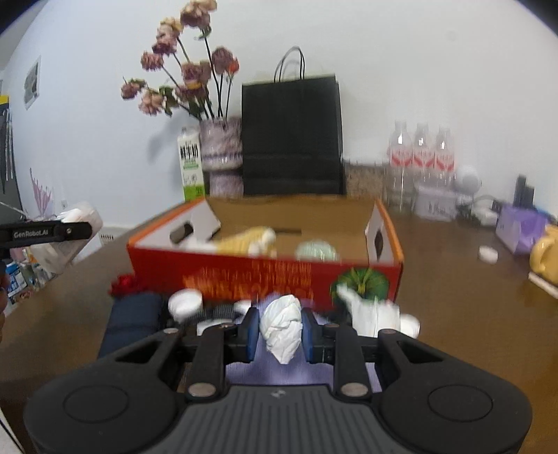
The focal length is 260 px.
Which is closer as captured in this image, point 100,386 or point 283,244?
point 100,386

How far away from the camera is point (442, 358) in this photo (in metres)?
0.065

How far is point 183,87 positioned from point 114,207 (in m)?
0.825

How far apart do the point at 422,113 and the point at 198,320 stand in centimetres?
71.9

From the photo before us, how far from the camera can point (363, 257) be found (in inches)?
15.29

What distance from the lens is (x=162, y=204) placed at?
969mm

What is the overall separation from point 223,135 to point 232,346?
26.47 inches

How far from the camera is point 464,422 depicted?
0.118 feet

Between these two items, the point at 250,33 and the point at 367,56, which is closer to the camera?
the point at 367,56

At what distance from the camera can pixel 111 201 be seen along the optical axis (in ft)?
3.517

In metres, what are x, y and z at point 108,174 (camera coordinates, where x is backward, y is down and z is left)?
(-1.003, -0.373, 0.818)

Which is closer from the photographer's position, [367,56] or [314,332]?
[314,332]

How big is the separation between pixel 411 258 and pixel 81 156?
4.978 ft

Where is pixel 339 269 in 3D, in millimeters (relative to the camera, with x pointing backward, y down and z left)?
(-243, 16, -56)

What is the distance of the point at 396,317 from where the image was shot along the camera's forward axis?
0.224m

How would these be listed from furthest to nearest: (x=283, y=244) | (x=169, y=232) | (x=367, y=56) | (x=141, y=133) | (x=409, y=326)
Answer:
(x=141, y=133), (x=367, y=56), (x=283, y=244), (x=169, y=232), (x=409, y=326)

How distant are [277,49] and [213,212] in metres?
0.536

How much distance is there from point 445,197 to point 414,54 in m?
0.413

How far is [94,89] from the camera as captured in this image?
818 millimetres

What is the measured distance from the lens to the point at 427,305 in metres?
0.274

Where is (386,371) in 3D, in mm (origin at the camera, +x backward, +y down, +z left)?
(-72, 38, -34)

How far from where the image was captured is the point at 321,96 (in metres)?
0.532

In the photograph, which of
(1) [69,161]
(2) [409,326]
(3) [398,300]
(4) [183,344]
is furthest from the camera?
(1) [69,161]
